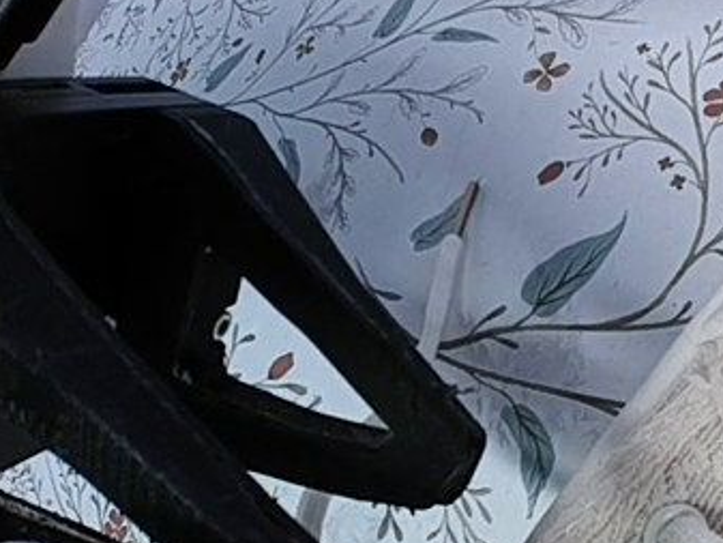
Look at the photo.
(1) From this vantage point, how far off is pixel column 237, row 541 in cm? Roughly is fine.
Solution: 7 centimetres
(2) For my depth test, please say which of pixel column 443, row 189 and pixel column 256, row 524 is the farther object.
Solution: Pixel column 443, row 189
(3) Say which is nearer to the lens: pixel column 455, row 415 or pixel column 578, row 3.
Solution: Pixel column 455, row 415
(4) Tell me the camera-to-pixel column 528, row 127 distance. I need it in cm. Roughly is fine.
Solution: 20 centimetres
